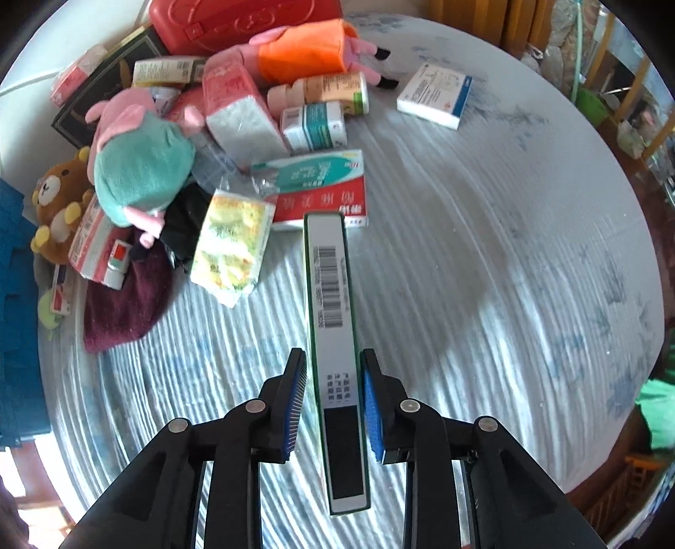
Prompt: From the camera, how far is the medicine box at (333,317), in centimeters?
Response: I'd estimate 10.2 centimeters.

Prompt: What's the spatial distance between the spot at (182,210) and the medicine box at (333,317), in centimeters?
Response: I get 18.2 centimeters.

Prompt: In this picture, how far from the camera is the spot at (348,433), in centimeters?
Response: It's about 8.9 centimeters away.

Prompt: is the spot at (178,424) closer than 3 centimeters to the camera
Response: No.

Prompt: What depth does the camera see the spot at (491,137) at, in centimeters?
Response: Looks like 20.9 centimeters.

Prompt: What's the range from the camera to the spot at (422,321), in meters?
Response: Somewhere near 0.180 meters.

